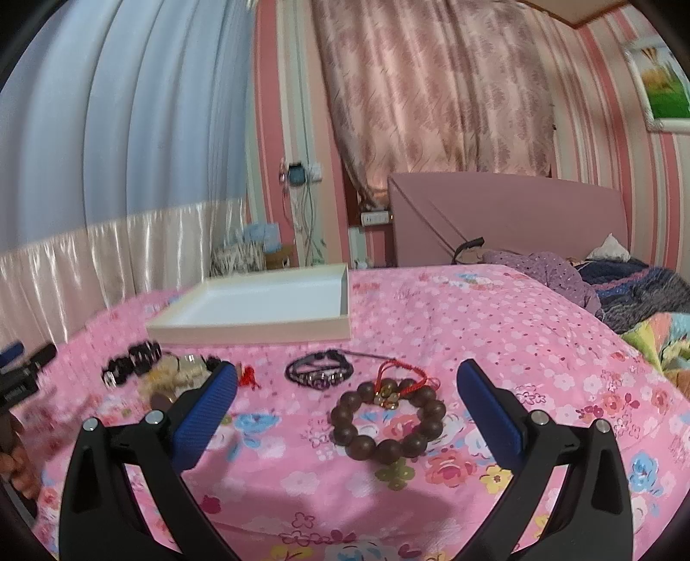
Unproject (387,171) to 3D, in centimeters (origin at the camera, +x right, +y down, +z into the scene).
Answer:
(22.2, -58.4, 129.7)

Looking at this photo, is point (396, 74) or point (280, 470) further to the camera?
point (396, 74)

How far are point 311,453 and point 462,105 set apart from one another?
158.4 centimetres

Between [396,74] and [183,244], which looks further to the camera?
[396,74]

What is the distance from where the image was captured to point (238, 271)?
103.3 centimetres

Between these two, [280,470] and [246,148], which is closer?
[280,470]

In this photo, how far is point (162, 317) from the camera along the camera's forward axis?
0.384 meters

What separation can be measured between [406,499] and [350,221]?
136.2cm

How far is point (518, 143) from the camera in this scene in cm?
117.4

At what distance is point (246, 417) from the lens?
0.213 metres

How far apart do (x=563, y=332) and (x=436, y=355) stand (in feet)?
0.622

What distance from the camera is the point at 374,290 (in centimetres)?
47.7

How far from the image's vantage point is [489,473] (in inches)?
5.02

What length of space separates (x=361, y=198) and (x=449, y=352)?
119.9 centimetres

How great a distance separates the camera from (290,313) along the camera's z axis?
0.426m

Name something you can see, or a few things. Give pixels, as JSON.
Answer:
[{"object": "bead bracelet", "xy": [387, 419]}, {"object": "black cord bracelet", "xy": [319, 371]}]

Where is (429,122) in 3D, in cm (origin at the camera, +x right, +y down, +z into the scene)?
(43.9, -84.3, 116.0)

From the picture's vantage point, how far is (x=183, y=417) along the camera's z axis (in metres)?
0.064
